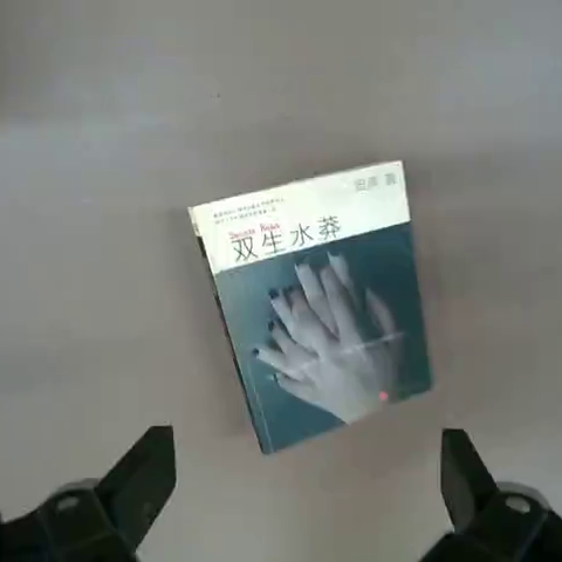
Right now, the book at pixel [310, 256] is 21.4 centimeters from the gripper tips.
